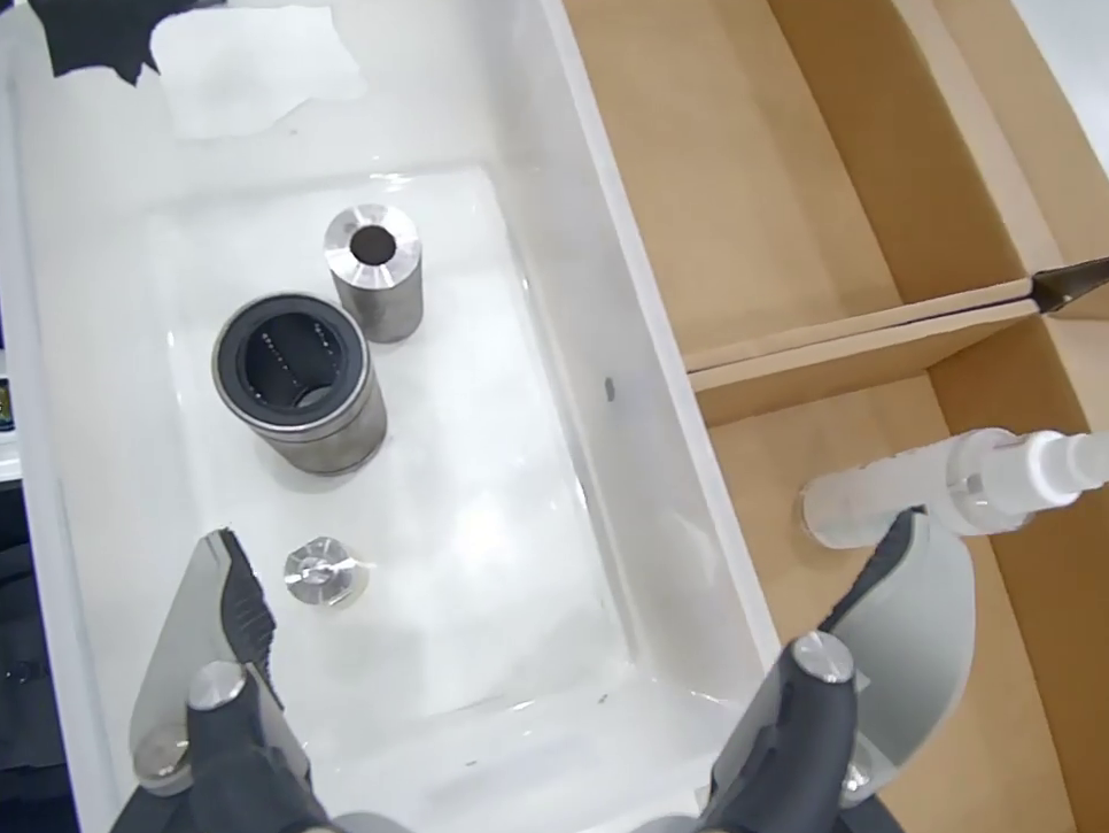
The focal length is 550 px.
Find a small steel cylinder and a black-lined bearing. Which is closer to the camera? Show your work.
Small steel cylinder: at (377, 271), depth: about 21.4 cm
Black-lined bearing: at (299, 388), depth: about 24.4 cm
Depths: 21.4 < 24.4
Closer to the camera: small steel cylinder
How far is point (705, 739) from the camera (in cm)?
17.7
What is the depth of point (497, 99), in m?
0.25
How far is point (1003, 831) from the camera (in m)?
0.28
